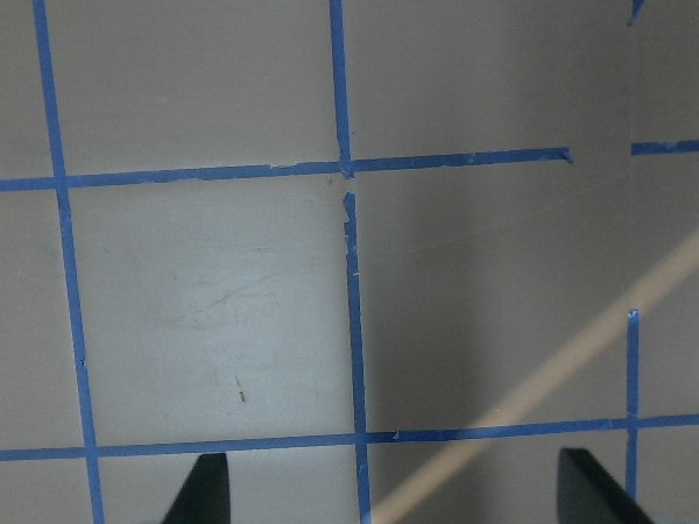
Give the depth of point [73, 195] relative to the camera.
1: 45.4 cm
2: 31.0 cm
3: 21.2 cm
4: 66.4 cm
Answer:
1
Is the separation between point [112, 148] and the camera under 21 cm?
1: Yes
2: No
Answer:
2
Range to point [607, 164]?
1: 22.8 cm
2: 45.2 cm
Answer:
2
